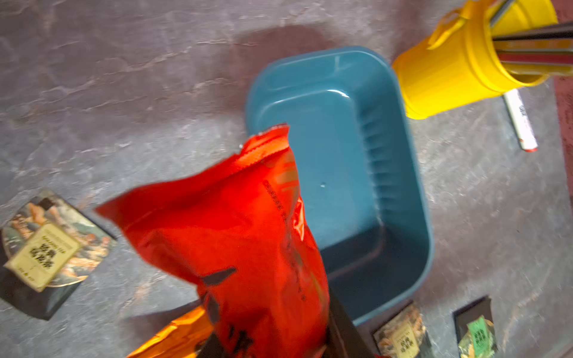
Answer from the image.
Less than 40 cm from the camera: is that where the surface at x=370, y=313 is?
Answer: yes
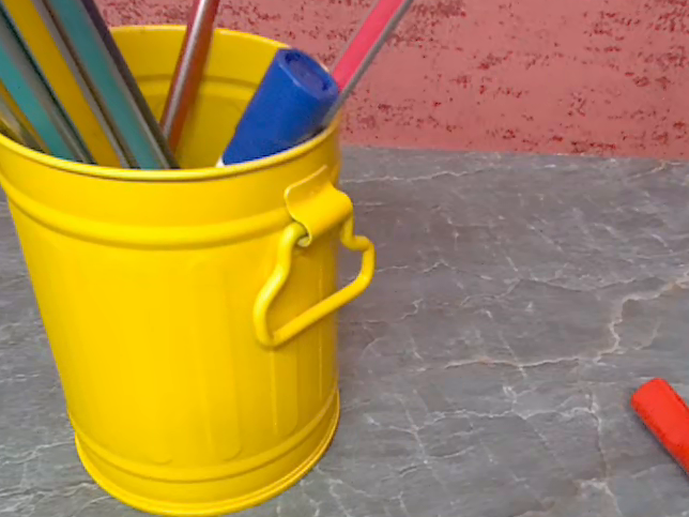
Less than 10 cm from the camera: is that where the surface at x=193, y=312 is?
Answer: no
